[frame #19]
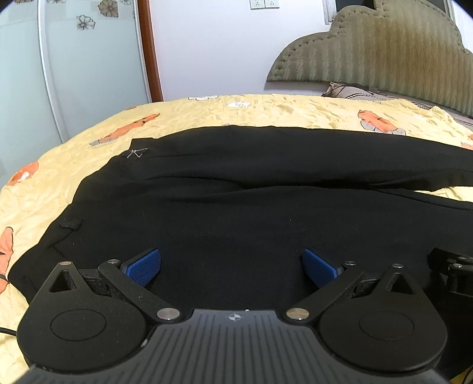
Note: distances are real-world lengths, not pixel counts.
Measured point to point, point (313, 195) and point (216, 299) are 131 mm apart.
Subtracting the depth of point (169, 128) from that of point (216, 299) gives -298 mm.
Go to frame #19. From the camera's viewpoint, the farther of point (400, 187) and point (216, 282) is point (400, 187).
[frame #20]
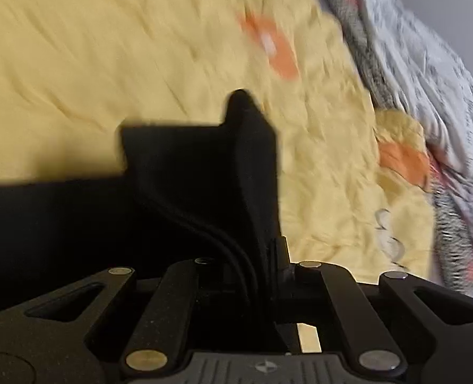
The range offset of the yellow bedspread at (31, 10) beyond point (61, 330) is 118 mm.
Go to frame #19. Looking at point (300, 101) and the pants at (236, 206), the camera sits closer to the pants at (236, 206).
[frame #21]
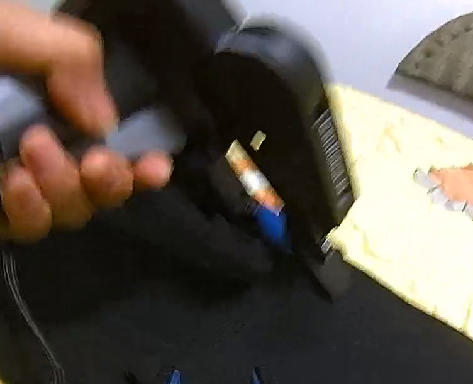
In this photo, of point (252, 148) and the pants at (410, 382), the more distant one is the pants at (410, 382).
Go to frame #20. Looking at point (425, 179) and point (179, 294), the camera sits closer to point (179, 294).
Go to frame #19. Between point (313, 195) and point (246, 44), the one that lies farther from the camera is point (246, 44).
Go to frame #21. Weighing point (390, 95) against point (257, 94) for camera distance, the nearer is point (257, 94).
